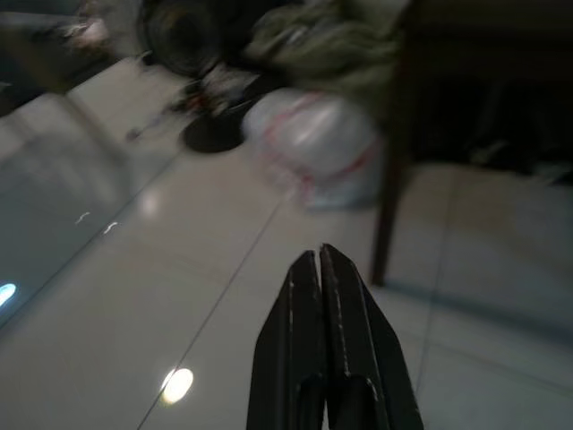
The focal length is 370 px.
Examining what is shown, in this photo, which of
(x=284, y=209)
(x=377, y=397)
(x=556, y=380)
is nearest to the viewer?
(x=377, y=397)

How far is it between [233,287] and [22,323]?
1.953 feet

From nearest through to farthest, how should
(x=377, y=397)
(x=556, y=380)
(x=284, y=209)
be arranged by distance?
(x=377, y=397) < (x=556, y=380) < (x=284, y=209)

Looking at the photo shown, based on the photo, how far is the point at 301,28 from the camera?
4.263ft

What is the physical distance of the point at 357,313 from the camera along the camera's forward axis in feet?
0.262

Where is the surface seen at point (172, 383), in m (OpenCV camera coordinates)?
(-0.282, 0.413, 0.885)

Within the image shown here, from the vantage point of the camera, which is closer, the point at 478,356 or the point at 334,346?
the point at 334,346

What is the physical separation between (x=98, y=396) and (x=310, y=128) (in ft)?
2.935

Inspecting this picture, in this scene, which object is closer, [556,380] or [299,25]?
[556,380]

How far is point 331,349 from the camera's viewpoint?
73mm

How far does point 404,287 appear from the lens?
1.001 meters

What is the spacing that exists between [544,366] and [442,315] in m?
0.241

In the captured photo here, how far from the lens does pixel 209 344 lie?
94.4 centimetres

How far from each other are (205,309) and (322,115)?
659mm

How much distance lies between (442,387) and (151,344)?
0.722 m

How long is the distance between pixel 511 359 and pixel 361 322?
3.273 ft

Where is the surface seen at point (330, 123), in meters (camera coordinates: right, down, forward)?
(0.124, -0.266, 1.090)

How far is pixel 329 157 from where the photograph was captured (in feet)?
3.605

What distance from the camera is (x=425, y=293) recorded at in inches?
38.61

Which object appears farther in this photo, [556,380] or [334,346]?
[556,380]

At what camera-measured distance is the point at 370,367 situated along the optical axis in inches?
2.74

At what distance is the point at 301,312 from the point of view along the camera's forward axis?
80mm

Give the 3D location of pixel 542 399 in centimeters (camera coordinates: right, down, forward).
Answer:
(56.9, 42.0, 82.5)
